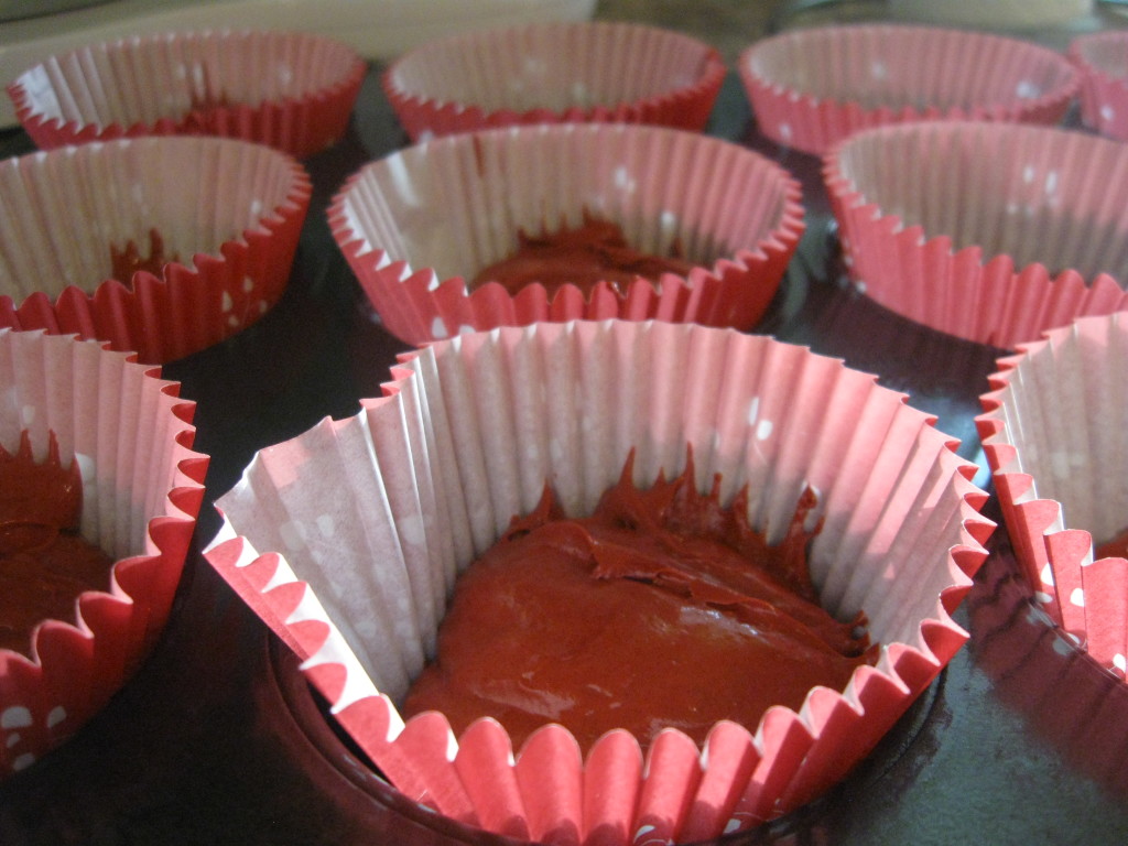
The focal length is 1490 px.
What's the as-the-crow-flies distance from the cupcake liner at [552, 188] to the red velvet batter at [638, 621]? Round it.
4 inches
Tell me the distance between the spot at [1127, 530] and the spot at [520, 693].
Options: 9 inches | 15 inches | 3 inches | 5 inches
3 inches
what depth is the red velvet batter at [638, 621] at
Options: 18 inches | 4 inches | 11 inches | 6 inches
6 inches
Depth order question: does the spot at [520, 693] come after the cupcake liner at [552, 188] going away from the camera?
Options: Yes | No
No
